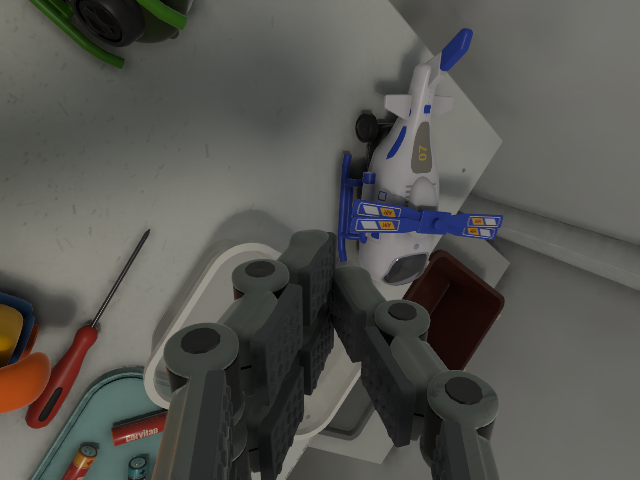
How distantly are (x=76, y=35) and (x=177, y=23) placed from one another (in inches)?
3.11

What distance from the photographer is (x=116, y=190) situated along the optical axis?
0.976ft

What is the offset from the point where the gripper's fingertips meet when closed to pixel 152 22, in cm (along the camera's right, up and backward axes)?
(-9.0, 13.2, -8.7)

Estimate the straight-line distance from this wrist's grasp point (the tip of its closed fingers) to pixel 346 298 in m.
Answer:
0.015

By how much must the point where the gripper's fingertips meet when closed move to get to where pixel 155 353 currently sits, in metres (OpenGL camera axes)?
(-0.111, -0.054, -0.149)

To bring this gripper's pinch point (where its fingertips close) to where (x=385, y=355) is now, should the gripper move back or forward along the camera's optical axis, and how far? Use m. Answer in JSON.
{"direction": "back", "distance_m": 0.036}

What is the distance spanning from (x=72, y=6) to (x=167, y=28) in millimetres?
45

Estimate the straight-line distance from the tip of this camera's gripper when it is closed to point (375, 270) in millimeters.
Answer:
228

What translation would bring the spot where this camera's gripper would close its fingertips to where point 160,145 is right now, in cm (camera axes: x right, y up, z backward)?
(-11.0, 8.3, -15.7)

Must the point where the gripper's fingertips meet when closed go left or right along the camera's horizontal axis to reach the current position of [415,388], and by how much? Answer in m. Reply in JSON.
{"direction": "right", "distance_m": 0.017}

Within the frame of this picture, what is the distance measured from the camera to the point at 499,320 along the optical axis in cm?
101.7

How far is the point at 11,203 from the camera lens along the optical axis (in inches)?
10.68

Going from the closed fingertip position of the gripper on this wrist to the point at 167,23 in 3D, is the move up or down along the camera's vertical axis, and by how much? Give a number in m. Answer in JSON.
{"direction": "up", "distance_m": 0.133}

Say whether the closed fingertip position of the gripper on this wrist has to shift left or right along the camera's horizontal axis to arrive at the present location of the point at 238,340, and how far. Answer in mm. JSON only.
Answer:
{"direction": "left", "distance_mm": 21}

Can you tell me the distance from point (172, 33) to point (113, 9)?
0.035 meters

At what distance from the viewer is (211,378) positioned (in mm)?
83

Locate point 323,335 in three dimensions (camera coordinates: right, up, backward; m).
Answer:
(0.001, -0.030, -0.139)

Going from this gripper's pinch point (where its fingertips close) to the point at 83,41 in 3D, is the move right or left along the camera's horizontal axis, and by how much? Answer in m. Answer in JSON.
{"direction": "left", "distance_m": 0.138}

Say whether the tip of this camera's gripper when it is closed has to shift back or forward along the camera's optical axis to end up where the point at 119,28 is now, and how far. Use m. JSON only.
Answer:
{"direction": "forward", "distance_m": 0.083}

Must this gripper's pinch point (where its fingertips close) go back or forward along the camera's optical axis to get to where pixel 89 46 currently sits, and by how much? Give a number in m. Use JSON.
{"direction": "forward", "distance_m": 0.113}
